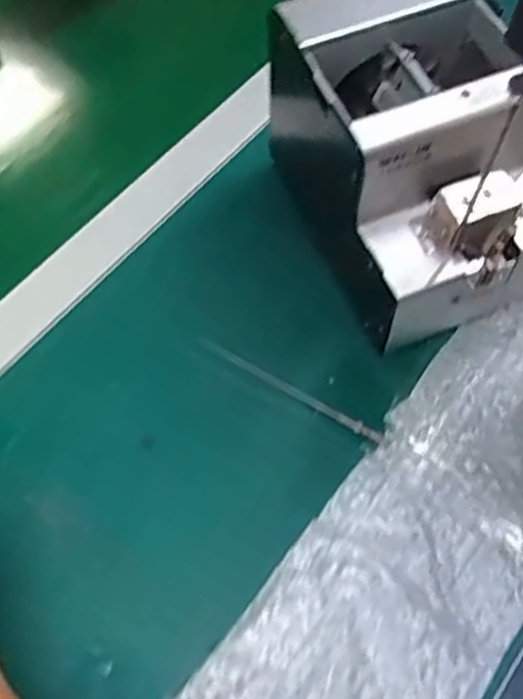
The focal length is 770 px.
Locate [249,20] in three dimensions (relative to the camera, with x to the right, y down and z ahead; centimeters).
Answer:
(-2.2, -60.8, 139.7)

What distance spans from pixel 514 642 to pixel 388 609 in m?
0.07

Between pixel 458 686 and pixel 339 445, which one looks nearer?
pixel 458 686

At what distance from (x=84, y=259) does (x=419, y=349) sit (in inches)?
9.37

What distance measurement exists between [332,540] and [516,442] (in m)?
0.13

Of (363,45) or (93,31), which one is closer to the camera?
(363,45)

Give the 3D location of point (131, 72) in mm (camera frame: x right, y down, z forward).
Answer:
(-281, -601, 1655)

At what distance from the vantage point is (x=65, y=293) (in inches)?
20.66

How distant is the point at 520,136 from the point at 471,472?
20.9cm

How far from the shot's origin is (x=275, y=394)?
1.619 ft

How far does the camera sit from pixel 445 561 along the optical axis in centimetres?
44.1

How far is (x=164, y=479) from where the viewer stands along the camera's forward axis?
47.3 cm

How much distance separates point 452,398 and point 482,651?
5.77 inches

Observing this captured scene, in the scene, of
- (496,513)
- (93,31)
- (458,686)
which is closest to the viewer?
(458,686)

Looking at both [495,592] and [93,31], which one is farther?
[93,31]

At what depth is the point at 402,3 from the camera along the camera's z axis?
436 mm

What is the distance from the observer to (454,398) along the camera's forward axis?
481 millimetres

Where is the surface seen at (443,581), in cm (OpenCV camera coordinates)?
(10.3, 13.0, 43.5)

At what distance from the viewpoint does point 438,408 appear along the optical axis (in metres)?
0.48

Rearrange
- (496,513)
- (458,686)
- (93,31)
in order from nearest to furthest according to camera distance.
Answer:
1. (458,686)
2. (496,513)
3. (93,31)

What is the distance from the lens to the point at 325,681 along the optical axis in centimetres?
41.8

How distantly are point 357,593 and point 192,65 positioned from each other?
4.532ft

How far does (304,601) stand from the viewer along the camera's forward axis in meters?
0.43
